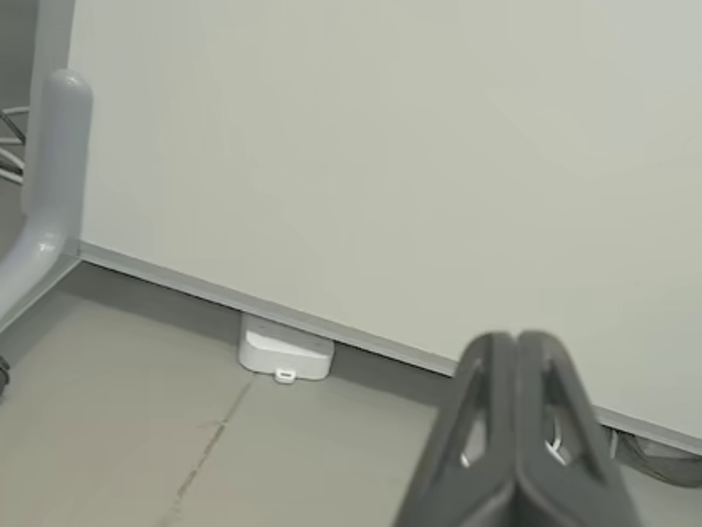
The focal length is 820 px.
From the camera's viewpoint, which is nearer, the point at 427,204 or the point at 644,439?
the point at 427,204

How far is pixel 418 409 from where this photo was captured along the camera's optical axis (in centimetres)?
89.1

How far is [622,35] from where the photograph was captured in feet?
2.13

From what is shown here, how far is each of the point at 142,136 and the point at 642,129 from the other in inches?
17.71

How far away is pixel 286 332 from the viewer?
0.89 m

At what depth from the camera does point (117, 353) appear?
0.86 meters

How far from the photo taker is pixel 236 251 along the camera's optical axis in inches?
32.95

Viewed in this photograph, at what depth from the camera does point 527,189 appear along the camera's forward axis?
2.407 feet

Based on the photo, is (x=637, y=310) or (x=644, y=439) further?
(x=644, y=439)

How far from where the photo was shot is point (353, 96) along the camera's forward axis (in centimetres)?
73.2

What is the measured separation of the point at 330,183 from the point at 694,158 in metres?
0.33

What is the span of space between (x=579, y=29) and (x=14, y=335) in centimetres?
59.8

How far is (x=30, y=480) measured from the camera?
71.4cm

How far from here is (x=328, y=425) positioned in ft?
2.75

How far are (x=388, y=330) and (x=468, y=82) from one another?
10.66 inches

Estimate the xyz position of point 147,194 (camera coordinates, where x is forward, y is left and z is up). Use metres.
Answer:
(0.830, 0.184, 0.064)

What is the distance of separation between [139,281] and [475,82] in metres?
0.46

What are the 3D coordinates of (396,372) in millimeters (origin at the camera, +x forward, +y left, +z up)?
(932, -54, -123)

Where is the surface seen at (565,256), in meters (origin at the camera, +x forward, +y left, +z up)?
(0.757, -0.204, 0.008)

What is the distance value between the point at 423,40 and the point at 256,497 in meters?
0.42
